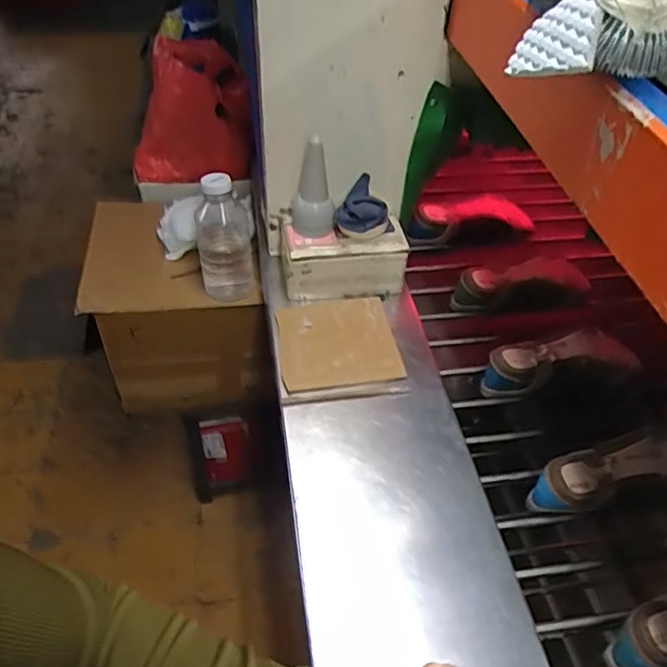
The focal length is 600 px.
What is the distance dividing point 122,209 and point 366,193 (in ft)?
1.93

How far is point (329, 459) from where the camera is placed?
776mm

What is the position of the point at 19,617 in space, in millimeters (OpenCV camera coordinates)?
(-165, 149, 312)

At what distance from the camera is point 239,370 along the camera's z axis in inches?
49.11

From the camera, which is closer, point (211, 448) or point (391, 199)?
point (391, 199)

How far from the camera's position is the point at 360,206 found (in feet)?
3.07

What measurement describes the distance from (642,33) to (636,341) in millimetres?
733

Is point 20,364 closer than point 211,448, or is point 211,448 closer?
point 211,448

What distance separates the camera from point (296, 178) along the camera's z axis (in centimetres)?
101.5

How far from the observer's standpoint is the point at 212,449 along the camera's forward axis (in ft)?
4.78

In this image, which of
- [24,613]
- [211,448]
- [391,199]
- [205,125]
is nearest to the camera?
[24,613]

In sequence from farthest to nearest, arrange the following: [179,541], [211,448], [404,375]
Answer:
[179,541] > [211,448] > [404,375]

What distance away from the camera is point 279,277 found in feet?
3.60

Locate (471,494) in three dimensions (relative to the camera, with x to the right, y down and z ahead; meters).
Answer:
(0.173, 0.202, 0.747)

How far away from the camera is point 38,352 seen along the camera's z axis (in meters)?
1.95

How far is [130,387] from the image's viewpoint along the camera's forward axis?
123.8cm

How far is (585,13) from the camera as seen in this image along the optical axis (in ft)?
1.45

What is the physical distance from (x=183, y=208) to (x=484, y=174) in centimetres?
69.8

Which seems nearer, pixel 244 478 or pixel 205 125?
pixel 205 125

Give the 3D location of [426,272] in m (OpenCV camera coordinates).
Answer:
(0.182, -0.119, 1.161)

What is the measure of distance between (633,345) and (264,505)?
0.99 metres

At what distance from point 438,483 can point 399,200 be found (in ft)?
1.70

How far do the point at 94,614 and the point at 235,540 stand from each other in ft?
4.30
